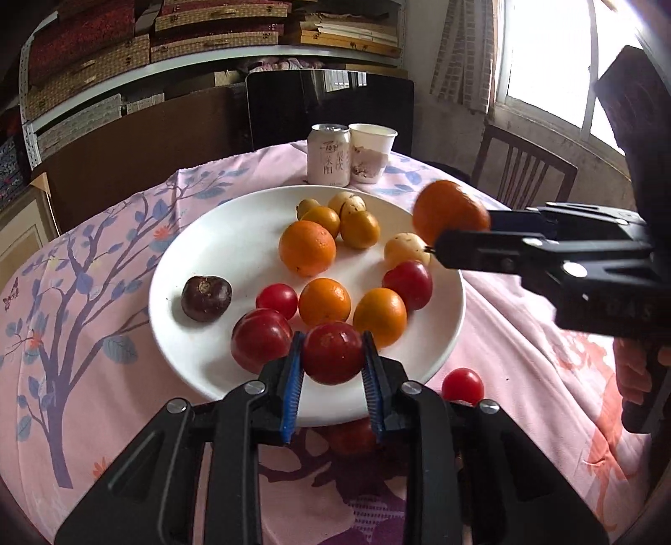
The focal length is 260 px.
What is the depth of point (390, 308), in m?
0.160
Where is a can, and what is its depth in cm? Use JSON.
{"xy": [328, 155], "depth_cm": 32.5}
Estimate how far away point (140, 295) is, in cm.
20.5
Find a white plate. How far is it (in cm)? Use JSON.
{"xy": [235, 234], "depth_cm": 25.5}
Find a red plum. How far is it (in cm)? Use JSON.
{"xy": [333, 352], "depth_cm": 10.5}
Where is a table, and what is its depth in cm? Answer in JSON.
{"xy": [524, 356], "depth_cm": 17.3}
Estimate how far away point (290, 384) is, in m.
0.082
